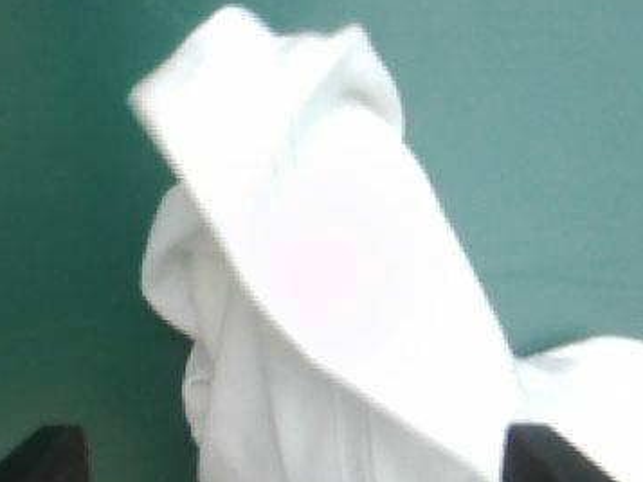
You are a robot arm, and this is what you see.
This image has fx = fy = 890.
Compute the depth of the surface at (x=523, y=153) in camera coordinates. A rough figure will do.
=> around 9 in
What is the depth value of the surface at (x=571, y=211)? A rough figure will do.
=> around 9 in
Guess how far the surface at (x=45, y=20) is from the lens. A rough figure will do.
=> around 9 in
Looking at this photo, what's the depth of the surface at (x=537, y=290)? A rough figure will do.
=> around 9 in
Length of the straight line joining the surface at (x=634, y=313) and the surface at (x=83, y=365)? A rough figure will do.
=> around 6 in
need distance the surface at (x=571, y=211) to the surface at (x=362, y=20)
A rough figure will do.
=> around 3 in
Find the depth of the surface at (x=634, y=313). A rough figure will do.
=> around 9 in
